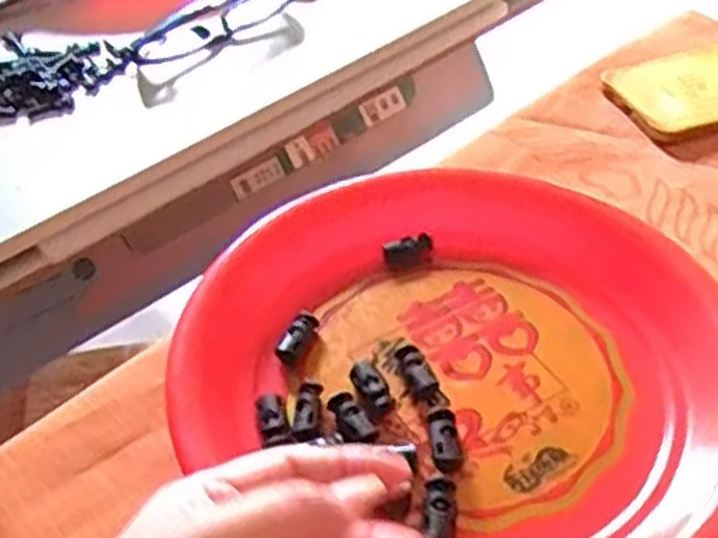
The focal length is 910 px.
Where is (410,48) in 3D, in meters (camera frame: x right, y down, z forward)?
(0.035, -0.151, 0.621)

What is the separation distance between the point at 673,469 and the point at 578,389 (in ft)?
0.179

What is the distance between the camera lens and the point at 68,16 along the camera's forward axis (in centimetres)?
66.0

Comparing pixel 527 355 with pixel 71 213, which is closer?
pixel 527 355

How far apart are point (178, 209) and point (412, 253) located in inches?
9.09

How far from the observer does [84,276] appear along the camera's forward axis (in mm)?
625

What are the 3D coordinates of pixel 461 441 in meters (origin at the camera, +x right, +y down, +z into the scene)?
(0.045, 0.076, 0.405)

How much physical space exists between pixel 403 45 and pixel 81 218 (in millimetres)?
250

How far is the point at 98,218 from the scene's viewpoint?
20.36 inches

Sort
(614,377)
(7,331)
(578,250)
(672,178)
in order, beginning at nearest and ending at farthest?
(614,377)
(578,250)
(672,178)
(7,331)

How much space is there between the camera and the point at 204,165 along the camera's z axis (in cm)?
55.5

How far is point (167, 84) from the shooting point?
0.592 metres

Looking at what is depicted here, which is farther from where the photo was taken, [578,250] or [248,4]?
[248,4]

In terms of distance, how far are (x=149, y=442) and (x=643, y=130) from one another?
0.358m

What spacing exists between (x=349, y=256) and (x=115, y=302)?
24.8 cm

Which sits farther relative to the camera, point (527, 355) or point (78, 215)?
point (78, 215)

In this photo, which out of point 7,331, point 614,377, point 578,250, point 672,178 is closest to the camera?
point 614,377

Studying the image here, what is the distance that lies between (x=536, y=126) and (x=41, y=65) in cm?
33.2

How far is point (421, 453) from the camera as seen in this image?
40.0 centimetres

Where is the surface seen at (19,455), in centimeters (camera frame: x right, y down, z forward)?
(-15.4, 8.4, 40.6)

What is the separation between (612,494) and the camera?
0.388 metres

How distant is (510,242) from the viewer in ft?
1.600

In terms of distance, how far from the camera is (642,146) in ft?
1.852
